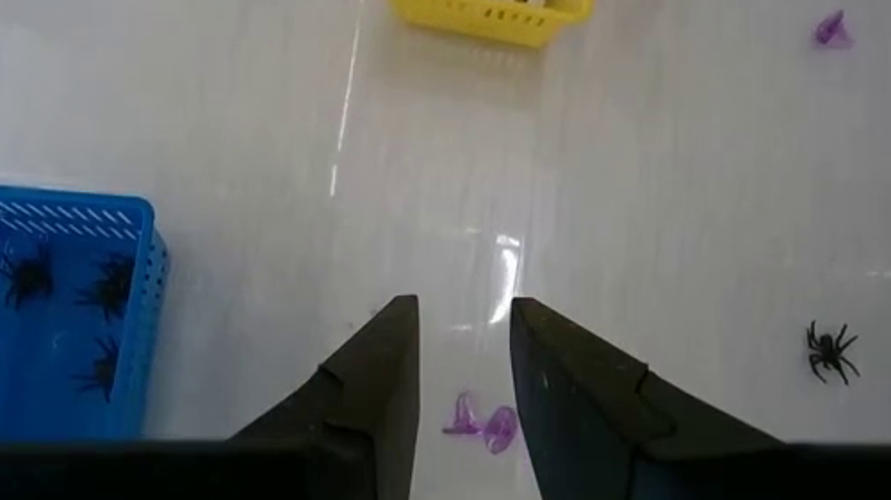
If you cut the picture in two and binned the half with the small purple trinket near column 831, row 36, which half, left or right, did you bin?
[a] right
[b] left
a
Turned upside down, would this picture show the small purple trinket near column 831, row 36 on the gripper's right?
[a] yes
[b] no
b
